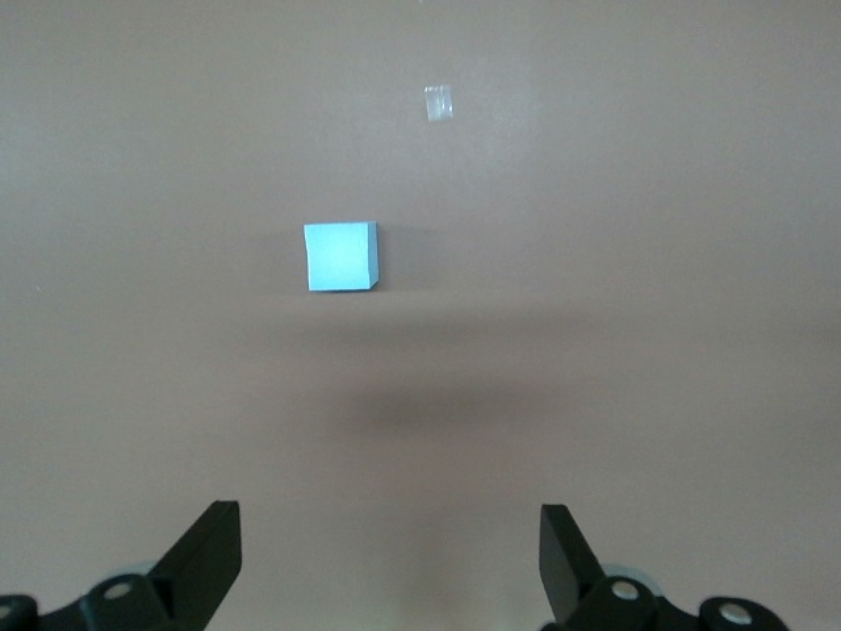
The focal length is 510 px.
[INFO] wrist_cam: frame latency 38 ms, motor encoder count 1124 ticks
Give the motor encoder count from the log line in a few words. 1124 ticks
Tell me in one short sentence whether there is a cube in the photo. Yes, there is a cube in the photo.
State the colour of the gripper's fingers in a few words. They are black.
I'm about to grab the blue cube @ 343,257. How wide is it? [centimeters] Roughly 6.8 centimetres.
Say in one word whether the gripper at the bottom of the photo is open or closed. Open
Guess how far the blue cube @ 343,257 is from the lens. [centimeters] Roughly 48.2 centimetres.
